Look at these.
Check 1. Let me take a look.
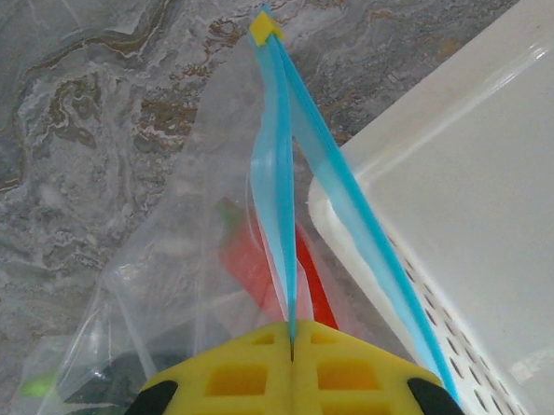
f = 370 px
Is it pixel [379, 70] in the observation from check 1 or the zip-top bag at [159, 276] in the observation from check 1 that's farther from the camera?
The zip-top bag at [159, 276] in the observation from check 1.
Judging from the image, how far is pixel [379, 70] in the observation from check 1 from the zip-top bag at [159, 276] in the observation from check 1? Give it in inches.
7.5 in.
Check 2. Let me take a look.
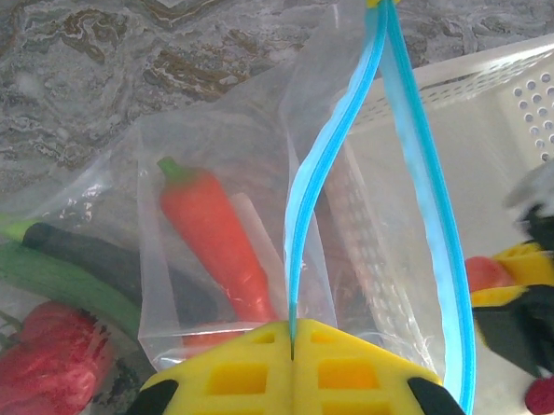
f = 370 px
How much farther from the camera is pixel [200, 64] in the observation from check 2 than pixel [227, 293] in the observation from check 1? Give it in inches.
3.3 in.
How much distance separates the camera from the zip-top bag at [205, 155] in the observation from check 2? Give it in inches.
12.3 in.
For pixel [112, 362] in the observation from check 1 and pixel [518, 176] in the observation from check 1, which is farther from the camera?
Pixel [112, 362] in the observation from check 1.
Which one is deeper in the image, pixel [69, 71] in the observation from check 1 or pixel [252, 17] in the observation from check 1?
Pixel [69, 71] in the observation from check 1.
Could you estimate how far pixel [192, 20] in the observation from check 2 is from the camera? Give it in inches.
12.9 in.
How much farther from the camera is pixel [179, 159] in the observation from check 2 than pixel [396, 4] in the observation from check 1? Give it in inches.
4.9 in.
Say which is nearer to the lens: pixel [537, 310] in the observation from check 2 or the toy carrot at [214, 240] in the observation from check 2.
Pixel [537, 310] in the observation from check 2.
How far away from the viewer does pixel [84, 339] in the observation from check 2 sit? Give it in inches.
9.1 in.
